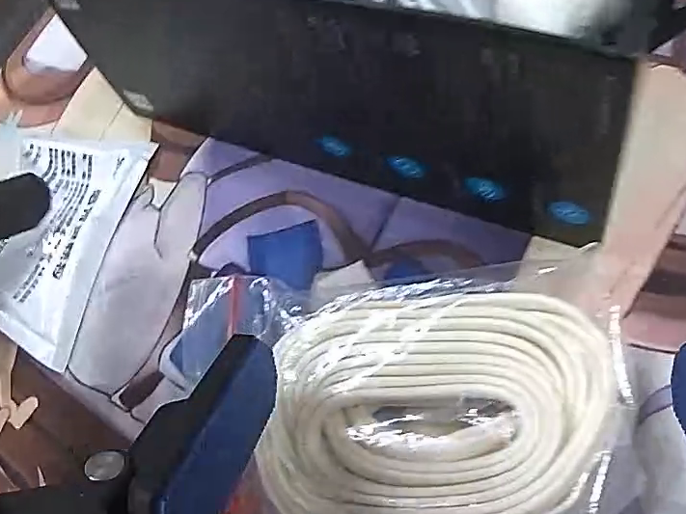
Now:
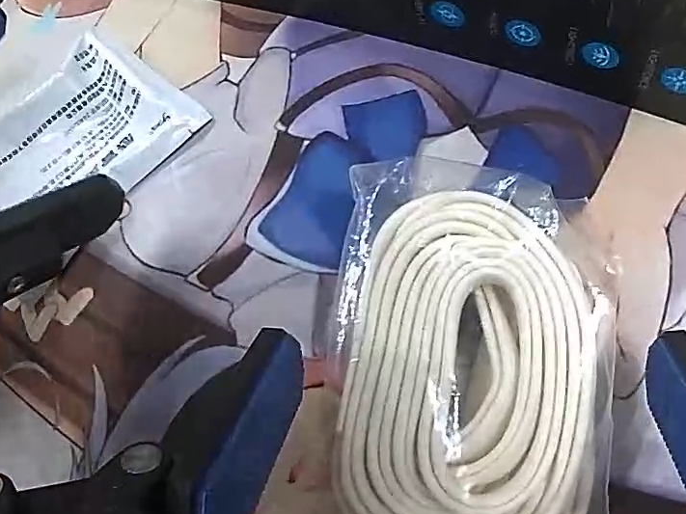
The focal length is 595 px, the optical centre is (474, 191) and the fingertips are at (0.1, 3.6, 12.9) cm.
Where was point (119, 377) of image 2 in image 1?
[56, 478]
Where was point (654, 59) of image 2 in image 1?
[539, 191]
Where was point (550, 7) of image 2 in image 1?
[426, 142]
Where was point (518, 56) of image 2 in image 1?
[410, 186]
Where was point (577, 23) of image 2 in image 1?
[453, 158]
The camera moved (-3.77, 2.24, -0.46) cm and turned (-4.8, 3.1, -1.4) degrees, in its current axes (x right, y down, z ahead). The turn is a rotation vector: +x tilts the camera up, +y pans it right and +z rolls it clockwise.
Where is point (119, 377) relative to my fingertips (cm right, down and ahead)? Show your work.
Same point in image 1: (56, 478)
Lens distortion: too large to triangulate
Depth ≈ 13.3 cm
Right of the camera ≈ -9.6 cm
Down from the camera ≈ 5.0 cm
Offset = (right, down, depth) − fingertips = (-9.6, 5.0, 13.3) − (0.1, 3.6, 12.9) = (-9.7, 1.4, 0.4) cm
Between the fingers? no
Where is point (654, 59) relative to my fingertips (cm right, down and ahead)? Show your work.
Same point in image 1: (539, 191)
Lens distortion: small
Without the rotation = (539, 191) rotated by (4.8, -3.1, 1.4) degrees = (507, 142)
Parallax in x = 507 − 654 = -147 px
Pixels from centre = 507 − 474 = 33 px
Depth = (focal length × move right − pixels from centre × move ahead) ÷ parallax = (595 × (-3.77) − 33 × (-0.46)) ÷ (-147) = (-2243.15 − (-15.18)) ÷ (-147) = -2227.97 ÷ (-147) = 15.2 cm
Right of the camera ≈ 4.8 cm
Down from the camera ≈ -3.5 cm
Offset = (right, down, depth) − fingertips = (4.8, -3.5, 15.2) − (0.1, 3.6, 12.9) = (4.7, -7.1, 2.3) cm
Between the fingers? no
